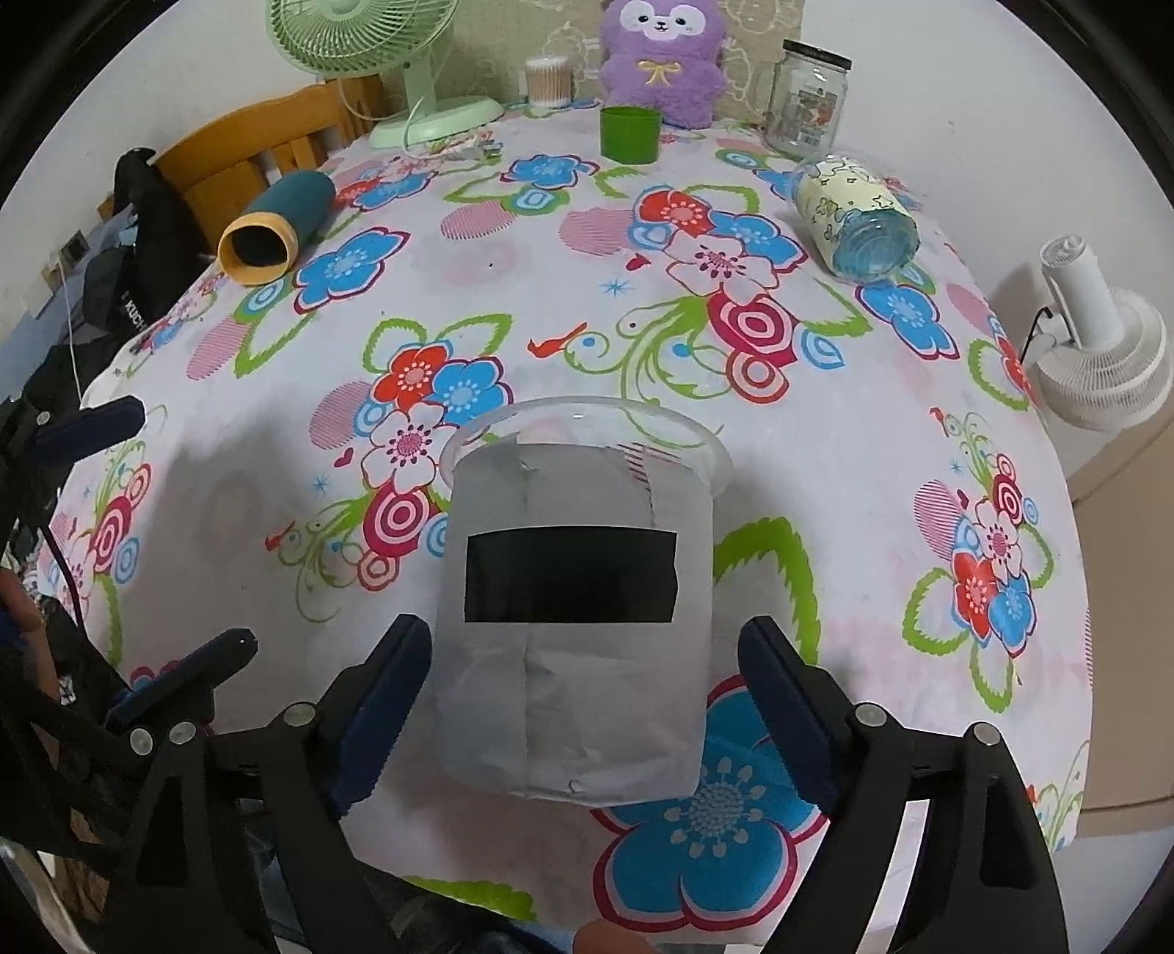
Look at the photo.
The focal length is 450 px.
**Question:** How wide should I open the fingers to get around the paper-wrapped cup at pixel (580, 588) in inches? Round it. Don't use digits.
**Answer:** Two inches

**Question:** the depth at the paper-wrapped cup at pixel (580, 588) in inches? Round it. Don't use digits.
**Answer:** Three inches

